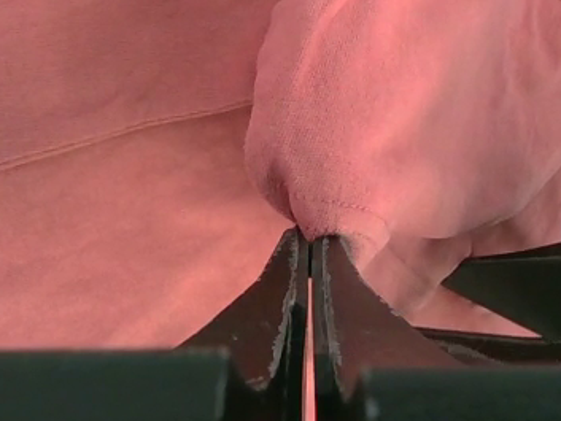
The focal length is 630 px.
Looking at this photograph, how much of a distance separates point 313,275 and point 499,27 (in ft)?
0.56

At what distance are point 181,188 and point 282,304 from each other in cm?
12.8

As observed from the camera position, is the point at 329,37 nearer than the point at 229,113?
Yes

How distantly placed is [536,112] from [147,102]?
16.7 centimetres

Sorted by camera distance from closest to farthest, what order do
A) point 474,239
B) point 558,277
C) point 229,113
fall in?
point 229,113 → point 558,277 → point 474,239

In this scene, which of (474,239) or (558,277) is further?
(474,239)

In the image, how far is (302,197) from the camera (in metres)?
0.14

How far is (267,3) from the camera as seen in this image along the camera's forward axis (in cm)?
21.5

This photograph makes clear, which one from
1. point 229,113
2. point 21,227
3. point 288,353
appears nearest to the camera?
point 288,353

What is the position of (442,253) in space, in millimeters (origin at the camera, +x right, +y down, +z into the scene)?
(71, 19, 272)

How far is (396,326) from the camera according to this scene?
8.7 centimetres

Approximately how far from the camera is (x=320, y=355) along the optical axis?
0.08 m

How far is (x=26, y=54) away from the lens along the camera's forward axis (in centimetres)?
18.1

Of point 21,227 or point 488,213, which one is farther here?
point 488,213

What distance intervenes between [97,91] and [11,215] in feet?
0.15

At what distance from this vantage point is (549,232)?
0.30 meters

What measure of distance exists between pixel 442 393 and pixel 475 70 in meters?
0.22

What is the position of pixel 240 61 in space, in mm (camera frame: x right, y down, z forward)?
(-14, -52, 216)

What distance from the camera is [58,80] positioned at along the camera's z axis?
0.19 metres

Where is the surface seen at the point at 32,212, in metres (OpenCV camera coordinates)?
(-0.075, 0.000, 0.194)

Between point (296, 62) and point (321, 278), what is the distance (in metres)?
0.07

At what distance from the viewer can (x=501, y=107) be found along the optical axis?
249mm

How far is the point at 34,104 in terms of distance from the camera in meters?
0.19
